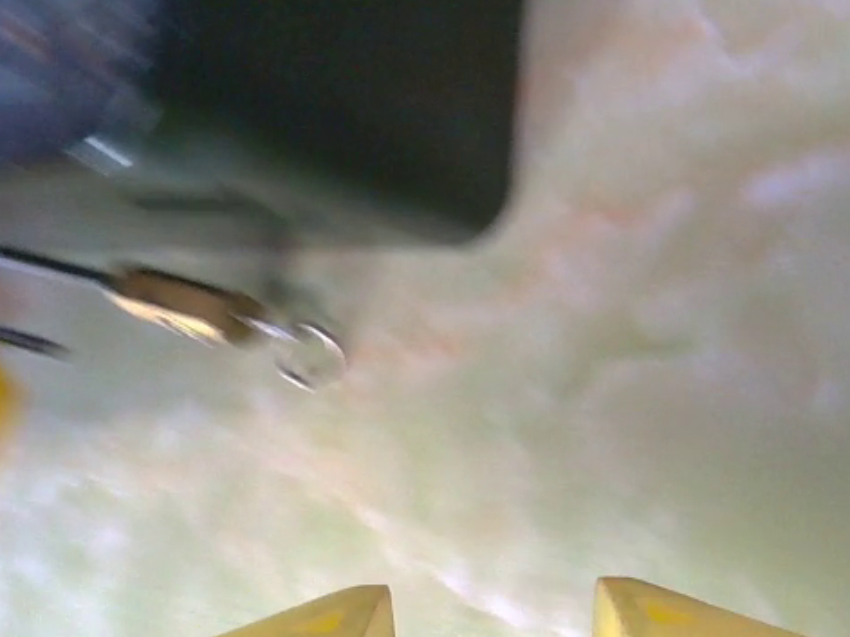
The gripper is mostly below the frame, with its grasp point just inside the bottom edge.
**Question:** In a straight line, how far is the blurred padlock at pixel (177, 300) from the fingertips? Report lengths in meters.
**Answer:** It measures 0.111m.

